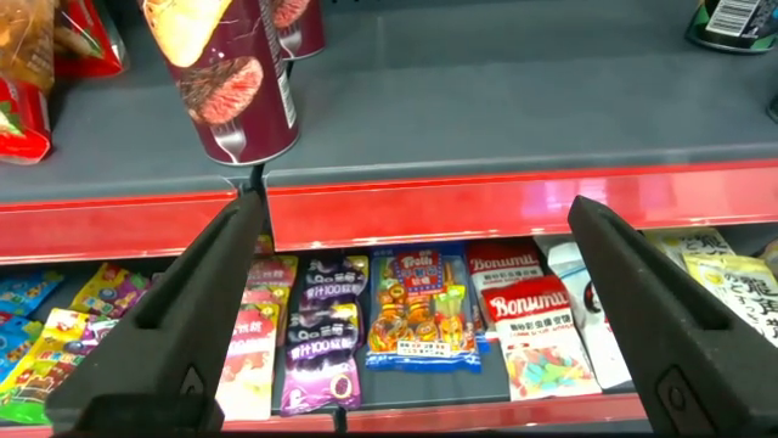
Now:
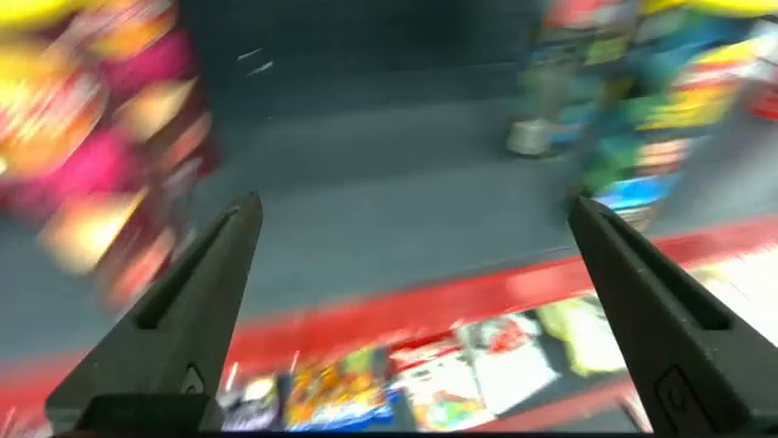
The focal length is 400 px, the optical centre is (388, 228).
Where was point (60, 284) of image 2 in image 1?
[166, 128]
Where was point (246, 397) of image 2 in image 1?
[334, 314]
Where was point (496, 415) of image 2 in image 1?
[603, 389]
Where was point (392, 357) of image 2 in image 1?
[487, 303]
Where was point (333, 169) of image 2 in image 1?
[456, 53]
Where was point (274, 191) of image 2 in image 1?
[386, 68]
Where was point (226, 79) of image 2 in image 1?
out of view
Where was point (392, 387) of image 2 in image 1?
[484, 336]
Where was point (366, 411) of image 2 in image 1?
[454, 354]
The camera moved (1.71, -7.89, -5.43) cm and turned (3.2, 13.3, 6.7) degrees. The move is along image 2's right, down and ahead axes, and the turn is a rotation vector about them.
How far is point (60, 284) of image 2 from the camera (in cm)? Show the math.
Match in image 1: (166, 128)
Lens distortion: small
Without the rotation = (166, 128) rotated by (-3.2, -13.3, -6.7) degrees = (16, 172)
Shift in y = 172 − 284 = -112 px
Pixels from centre = 172 − 228 = -56 px
Depth = (focal length × move down − pixels from centre × move ahead) / shift = (400 × (-7.89) − (-56) × (-5.43)) / (-112) = (-3156 − 304.08) / (-112) = -3460.08 / (-112) = 30.9 cm
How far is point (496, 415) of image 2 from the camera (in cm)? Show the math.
Match in image 1: (603, 389)
Lens distortion: small
Without the rotation = (603, 389) rotated by (-3.2, -13.3, -6.7) degrees = (515, 380)
Shift in y = 380 − 415 = -35 px
Pixels from centre = 380 − 228 = 152 px
Depth = (focal length × move down − pixels from centre × move ahead) / shift = (400 × (-7.89) − 152 × (-5.43)) / (-35) = (-3156 − (-825.36)) / (-35) = -2330.64 / (-35) = 66.6 cm
